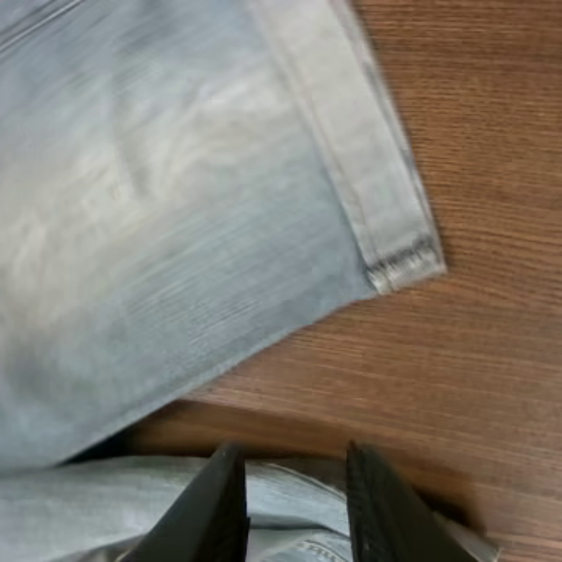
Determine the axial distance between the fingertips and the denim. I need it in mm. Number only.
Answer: 184
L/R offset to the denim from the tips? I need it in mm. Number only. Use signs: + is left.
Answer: 98
